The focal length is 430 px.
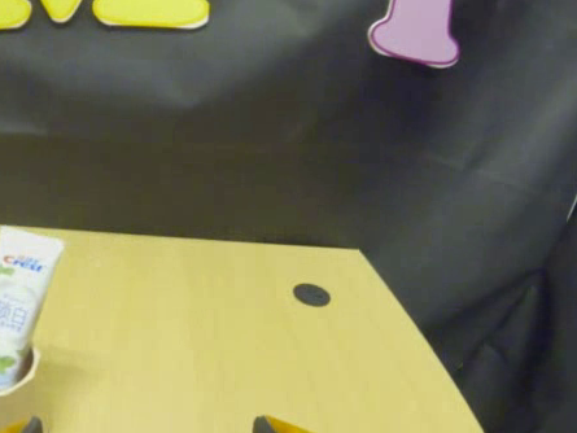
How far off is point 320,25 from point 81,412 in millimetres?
578

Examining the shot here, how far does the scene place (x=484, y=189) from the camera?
0.698 metres

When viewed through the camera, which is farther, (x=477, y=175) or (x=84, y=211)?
(x=477, y=175)

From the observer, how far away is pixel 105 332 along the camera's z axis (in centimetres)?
38.6

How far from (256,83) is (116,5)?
0.215m

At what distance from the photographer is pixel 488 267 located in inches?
30.08

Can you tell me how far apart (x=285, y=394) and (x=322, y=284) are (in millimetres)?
227

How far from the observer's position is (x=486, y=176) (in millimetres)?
690

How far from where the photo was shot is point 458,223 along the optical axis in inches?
28.03

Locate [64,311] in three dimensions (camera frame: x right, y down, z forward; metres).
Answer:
(-0.236, 0.113, 0.400)

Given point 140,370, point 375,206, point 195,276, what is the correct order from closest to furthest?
point 140,370, point 195,276, point 375,206

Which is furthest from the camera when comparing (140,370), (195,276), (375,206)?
(375,206)

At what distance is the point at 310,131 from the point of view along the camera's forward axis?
1.936 ft

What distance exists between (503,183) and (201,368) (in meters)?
0.625

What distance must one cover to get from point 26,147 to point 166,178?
0.677 feet

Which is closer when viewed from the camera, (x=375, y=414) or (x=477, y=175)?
(x=375, y=414)

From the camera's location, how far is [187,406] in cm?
32.1

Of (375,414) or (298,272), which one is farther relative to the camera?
(298,272)

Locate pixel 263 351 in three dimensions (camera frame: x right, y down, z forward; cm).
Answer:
(-2.0, 15.3, 41.4)

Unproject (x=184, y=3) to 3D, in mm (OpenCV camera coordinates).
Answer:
(-105, -316, 482)

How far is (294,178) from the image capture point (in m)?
0.614

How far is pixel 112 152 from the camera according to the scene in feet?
1.775

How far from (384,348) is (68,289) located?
37.6 cm
